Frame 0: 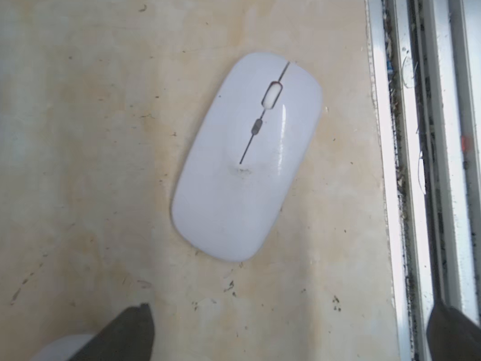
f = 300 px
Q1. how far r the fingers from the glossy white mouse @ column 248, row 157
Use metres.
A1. 0.091 m.

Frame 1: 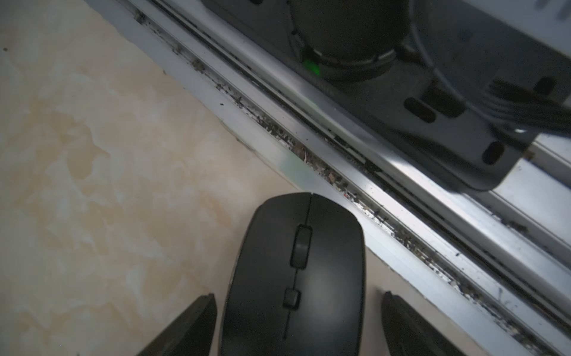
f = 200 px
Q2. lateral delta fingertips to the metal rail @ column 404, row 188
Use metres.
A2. Right by 0.059 m.

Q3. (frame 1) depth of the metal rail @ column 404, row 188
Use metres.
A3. 0.104 m.

